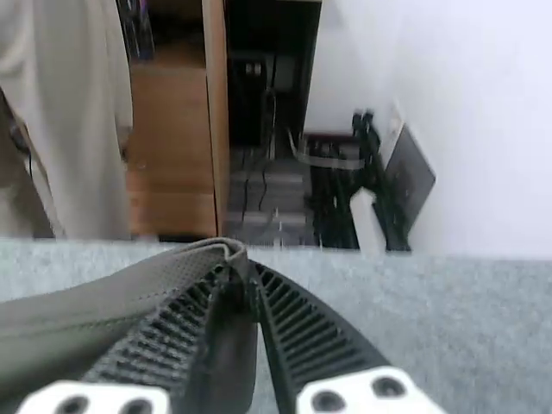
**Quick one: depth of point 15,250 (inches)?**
15.7 inches.

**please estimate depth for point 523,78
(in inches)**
20.3 inches.

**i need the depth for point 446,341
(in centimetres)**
31.2 centimetres.

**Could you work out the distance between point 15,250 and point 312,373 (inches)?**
16.3 inches.

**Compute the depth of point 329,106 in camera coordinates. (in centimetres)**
114.4 centimetres.

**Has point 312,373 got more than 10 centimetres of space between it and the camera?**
No.

